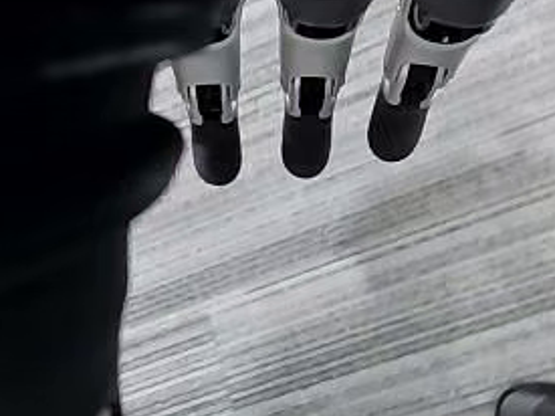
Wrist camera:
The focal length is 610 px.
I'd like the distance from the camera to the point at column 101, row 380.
67 mm

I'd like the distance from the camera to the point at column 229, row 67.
146 mm

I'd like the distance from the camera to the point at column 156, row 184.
65 mm

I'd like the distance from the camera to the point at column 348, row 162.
618 mm

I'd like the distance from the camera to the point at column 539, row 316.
538 mm

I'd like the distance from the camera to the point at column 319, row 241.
613 mm

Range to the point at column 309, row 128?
176 mm

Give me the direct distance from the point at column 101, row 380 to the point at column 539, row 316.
537 mm

